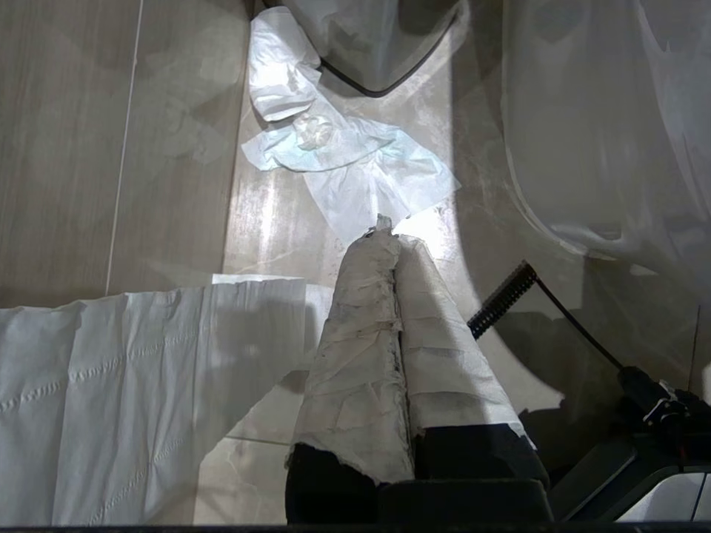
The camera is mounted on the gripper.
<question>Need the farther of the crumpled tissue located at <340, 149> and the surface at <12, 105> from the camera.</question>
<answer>the crumpled tissue located at <340, 149></answer>
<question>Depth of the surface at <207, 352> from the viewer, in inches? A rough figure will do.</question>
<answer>11 inches</answer>
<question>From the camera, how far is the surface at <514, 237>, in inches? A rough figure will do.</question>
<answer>25 inches</answer>
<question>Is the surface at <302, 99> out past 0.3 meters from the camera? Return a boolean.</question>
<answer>true</answer>
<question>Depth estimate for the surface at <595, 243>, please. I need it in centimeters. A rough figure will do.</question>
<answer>56 centimeters</answer>
